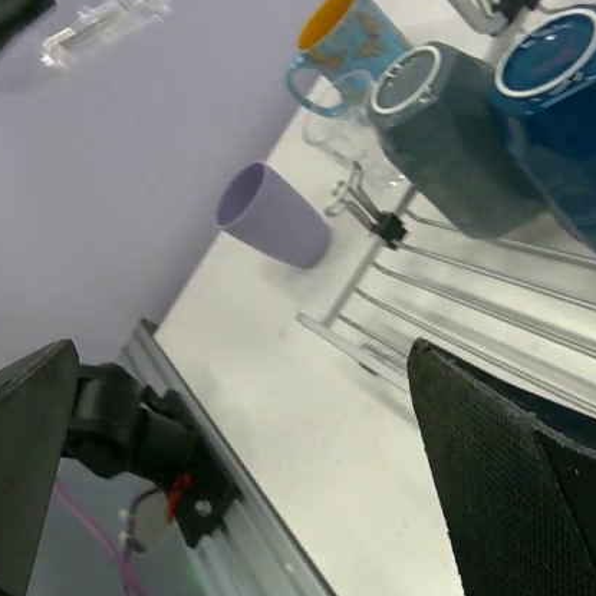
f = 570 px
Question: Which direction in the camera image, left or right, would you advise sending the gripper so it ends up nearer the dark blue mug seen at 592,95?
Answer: right

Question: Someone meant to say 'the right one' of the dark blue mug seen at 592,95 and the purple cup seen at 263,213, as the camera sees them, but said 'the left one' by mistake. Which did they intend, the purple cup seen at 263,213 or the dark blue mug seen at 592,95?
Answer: the dark blue mug

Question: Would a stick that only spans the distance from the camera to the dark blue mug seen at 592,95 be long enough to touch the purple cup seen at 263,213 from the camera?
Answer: no

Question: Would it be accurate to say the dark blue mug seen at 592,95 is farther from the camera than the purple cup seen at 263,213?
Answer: no

